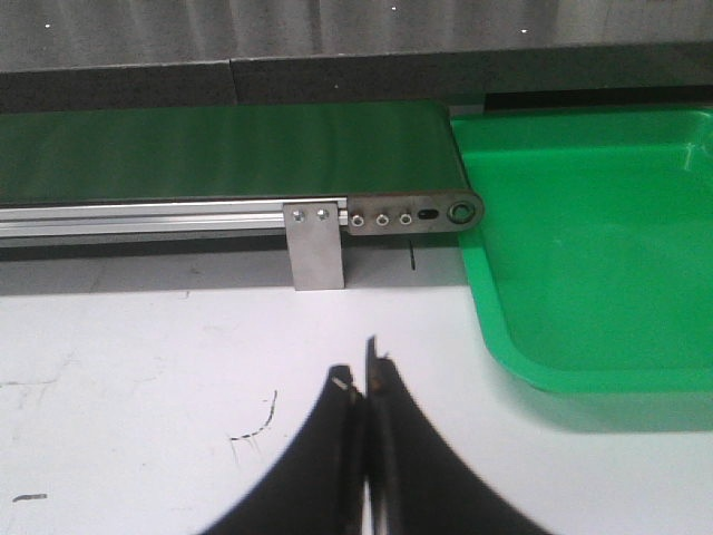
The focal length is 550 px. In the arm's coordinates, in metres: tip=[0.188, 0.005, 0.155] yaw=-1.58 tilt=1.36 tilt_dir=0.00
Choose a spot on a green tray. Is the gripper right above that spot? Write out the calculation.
Green tray: pixel (591, 234)
Going straight down, the gripper lands: below the picture
Offset right in the picture ≈ 0.161 m
Offset up in the picture ≈ 0.266 m
Picture right, in the arm's axes = (cos(yaw), sin(yaw)) = (cos(-1.58), sin(-1.58)) = (-0.009, -1.000)
Picture up, in the arm's axes = (-sin(yaw), cos(yaw)) = (1.000, -0.009)
Move = offset right × picture right + offset up × picture up = 0.161 × (-0.009, -1.000) + 0.266 × (1.000, -0.009) = (0.265, -0.163) m
New position = tip + move = (0.188, 0.005) + (0.265, -0.163) = (0.453, -0.158) m
Distance to move = √(0.265² + (-0.163)²) = 0.311 m
Lined up (within 0.02 m)? 0.311 ≥ 0.02, so no
